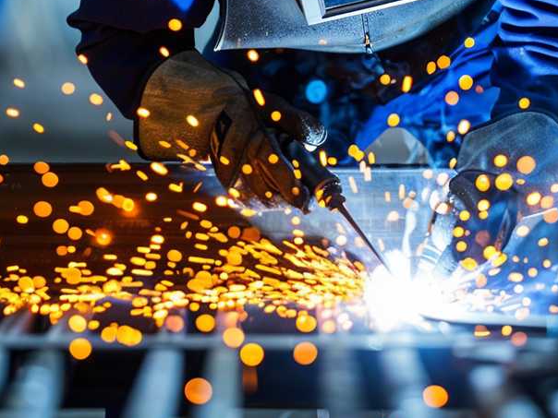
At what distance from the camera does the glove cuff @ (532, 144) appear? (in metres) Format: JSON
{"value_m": 1.76}
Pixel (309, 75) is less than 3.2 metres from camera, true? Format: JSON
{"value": true}
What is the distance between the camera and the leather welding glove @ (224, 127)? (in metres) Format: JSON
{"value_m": 1.76}
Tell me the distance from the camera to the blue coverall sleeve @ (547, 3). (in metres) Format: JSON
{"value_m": 1.87}
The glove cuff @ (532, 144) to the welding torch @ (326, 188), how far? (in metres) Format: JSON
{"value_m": 0.24}
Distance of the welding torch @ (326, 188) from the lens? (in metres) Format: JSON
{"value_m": 1.67}
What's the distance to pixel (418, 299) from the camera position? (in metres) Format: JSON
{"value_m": 1.69}
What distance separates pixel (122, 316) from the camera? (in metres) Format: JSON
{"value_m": 1.67}
